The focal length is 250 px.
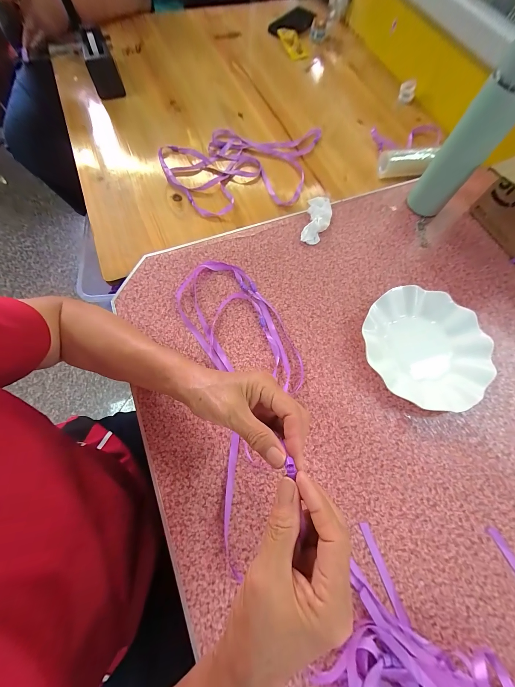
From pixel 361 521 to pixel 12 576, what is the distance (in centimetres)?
32.8

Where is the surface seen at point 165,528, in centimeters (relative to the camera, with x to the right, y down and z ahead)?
(-10.7, 21.5, 28.7)

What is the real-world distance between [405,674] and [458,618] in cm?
8.5

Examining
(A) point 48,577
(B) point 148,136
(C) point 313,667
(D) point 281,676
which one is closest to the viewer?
(D) point 281,676

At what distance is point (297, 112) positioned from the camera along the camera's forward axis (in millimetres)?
815

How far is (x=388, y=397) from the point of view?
1.155 ft

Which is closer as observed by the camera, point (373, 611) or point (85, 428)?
point (373, 611)

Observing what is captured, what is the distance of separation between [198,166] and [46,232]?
125.8 centimetres

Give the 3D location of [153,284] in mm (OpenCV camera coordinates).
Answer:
(-167, -95, 398)

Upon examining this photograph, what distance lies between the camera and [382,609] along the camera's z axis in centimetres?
27.0

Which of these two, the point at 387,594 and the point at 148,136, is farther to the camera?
the point at 148,136

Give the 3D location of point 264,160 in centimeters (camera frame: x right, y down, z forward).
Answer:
(1.6, -39.2, 52.9)

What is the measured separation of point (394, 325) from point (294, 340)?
0.505ft

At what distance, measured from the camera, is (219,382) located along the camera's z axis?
0.24 m

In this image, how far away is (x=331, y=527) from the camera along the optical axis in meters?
0.17

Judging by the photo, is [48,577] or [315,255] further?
[315,255]

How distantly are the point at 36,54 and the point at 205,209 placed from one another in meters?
0.72

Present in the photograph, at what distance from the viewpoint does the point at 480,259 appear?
0.43m

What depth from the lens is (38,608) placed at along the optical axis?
183 mm

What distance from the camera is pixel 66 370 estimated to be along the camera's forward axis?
1047mm

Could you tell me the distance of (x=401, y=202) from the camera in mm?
474

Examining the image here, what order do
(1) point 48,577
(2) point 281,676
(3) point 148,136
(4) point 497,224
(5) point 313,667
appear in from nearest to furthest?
(2) point 281,676
(1) point 48,577
(5) point 313,667
(4) point 497,224
(3) point 148,136

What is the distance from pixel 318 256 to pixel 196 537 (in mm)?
439
